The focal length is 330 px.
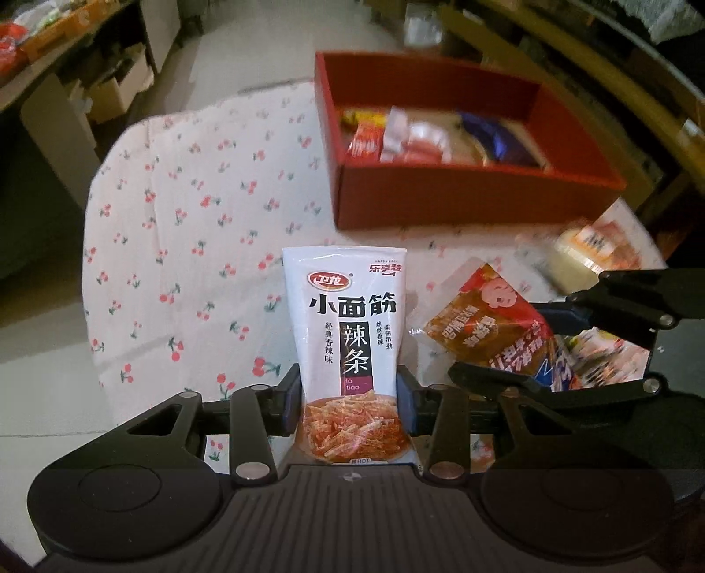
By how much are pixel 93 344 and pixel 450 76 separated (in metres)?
0.434

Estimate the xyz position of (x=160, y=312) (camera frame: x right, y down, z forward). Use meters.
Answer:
(-0.137, 0.011, 0.208)

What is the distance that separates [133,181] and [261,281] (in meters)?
0.177

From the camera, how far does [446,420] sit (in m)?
0.081

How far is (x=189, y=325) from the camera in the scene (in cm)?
20.7

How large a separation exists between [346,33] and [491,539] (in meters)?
1.571

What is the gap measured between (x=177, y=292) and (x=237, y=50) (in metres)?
1.273

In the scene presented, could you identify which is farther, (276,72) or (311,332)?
(276,72)

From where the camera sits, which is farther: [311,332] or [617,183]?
[617,183]

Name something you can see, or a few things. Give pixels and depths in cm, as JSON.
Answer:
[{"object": "cherry-print tablecloth", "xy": [198, 221], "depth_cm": 24.5}, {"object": "white spicy-strip packet", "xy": [348, 318], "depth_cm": 15.6}, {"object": "red box", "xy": [441, 203], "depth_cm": 23.3}]

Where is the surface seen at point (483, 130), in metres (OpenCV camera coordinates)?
(0.136, -0.172, 0.293)

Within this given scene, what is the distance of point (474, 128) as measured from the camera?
30.1cm

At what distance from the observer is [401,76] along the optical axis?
0.977ft

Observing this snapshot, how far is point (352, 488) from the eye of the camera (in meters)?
0.057

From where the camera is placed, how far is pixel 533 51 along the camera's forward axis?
0.421m

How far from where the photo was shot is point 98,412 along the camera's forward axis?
0.411 m

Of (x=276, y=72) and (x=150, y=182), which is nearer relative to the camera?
(x=150, y=182)

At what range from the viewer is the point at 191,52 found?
0.979 metres
